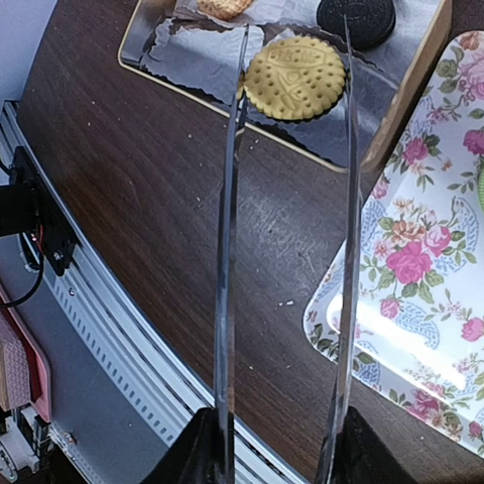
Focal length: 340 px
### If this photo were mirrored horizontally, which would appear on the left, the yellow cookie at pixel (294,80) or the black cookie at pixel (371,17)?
the black cookie

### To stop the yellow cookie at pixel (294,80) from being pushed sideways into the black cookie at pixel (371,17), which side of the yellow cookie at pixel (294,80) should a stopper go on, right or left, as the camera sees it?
right

